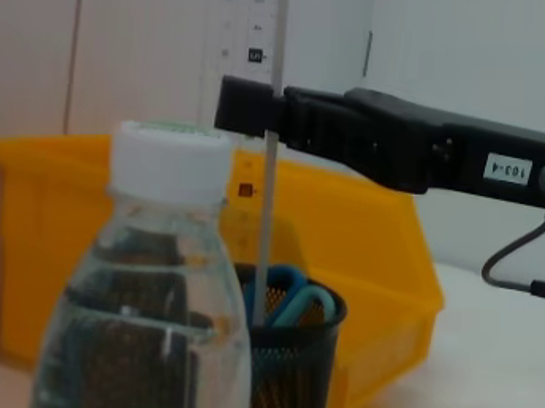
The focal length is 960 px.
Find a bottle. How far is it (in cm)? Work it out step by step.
Position in the image: (143, 372)
Opposite edges: (41, 352), (249, 372)
Span in pixels = √((249 - 41)² + (372 - 352)²) = 209 px
True span ≈ 5.6 cm
Distance from the camera = focal length · true span / span in pixels = 960 · 5.6 / 209 = 25.7 cm
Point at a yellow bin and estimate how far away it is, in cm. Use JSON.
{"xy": [347, 230], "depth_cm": 57.1}
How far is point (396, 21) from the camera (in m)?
0.908
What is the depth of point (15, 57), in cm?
50.7
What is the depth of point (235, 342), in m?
0.272
